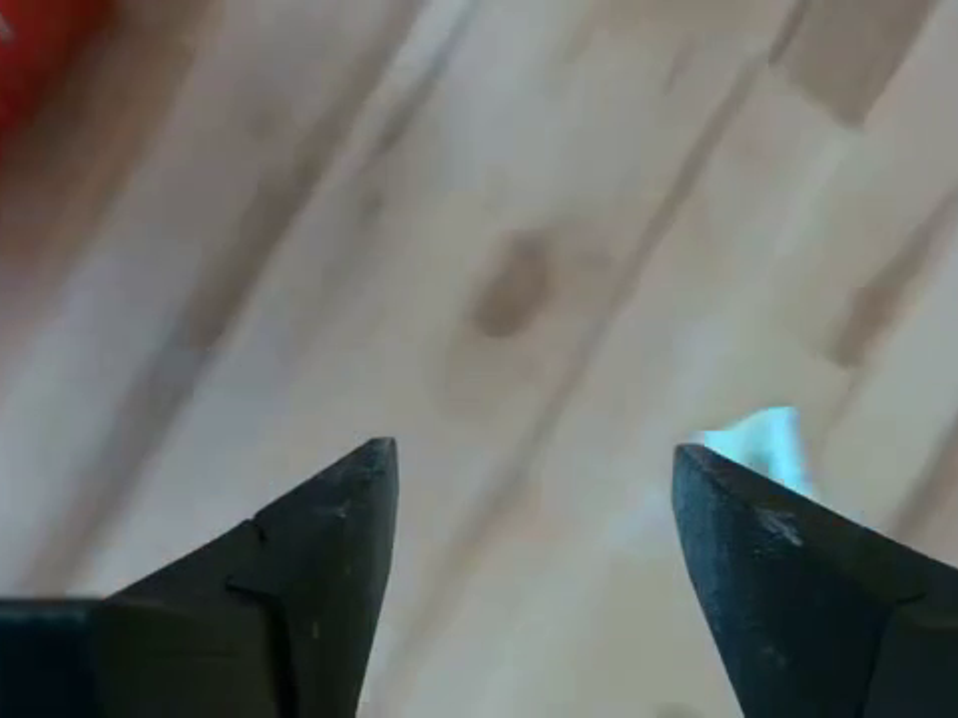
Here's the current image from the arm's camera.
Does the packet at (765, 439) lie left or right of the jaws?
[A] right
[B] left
A

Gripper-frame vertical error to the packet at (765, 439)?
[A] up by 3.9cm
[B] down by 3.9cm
B

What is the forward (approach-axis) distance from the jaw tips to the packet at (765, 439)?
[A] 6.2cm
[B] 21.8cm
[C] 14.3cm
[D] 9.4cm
D

